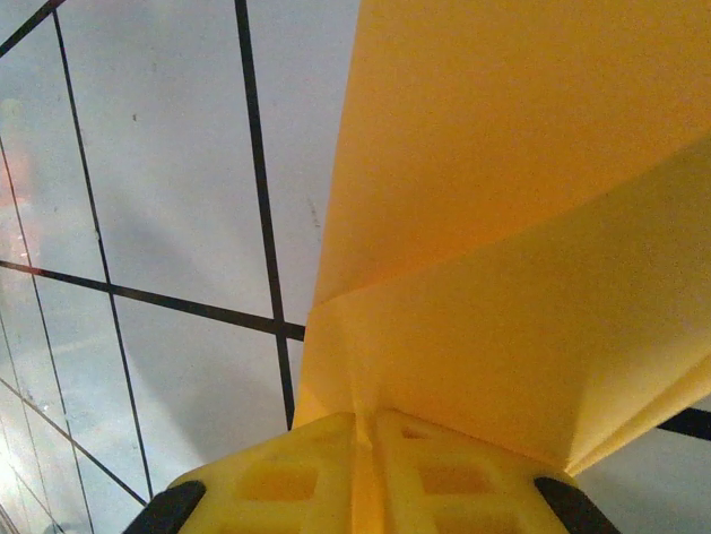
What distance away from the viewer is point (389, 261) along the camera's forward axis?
0.080m

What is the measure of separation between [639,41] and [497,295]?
0.120ft

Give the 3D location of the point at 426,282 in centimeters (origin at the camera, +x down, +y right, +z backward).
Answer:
(0.3, 1.2, -7.5)

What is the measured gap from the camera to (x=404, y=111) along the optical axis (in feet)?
0.238

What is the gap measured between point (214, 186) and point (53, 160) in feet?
0.371

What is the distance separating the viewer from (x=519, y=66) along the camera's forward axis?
6.1 cm

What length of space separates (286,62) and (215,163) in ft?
0.111

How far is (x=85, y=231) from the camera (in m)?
0.175

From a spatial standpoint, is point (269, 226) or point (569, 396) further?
point (269, 226)

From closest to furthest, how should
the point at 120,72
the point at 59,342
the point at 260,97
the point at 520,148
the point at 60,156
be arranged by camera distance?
the point at 520,148 < the point at 260,97 < the point at 120,72 < the point at 60,156 < the point at 59,342

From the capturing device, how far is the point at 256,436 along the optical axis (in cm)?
12.5

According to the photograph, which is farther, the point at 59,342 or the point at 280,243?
the point at 59,342

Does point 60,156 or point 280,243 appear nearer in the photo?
point 280,243

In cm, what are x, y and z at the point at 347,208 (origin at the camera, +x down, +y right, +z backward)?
(-1.1, -0.1, -8.4)

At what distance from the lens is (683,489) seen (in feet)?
0.194

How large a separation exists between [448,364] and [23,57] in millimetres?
209

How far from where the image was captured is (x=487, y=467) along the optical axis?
67mm

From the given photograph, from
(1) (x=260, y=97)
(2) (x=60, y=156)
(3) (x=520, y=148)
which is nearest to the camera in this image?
(3) (x=520, y=148)

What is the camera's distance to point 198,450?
0.497ft

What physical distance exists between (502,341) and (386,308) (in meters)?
0.021

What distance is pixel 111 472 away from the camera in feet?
0.723

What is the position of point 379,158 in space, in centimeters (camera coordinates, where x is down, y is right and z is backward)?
(-1.9, 0.4, -7.7)

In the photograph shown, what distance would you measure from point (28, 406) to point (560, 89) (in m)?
0.381
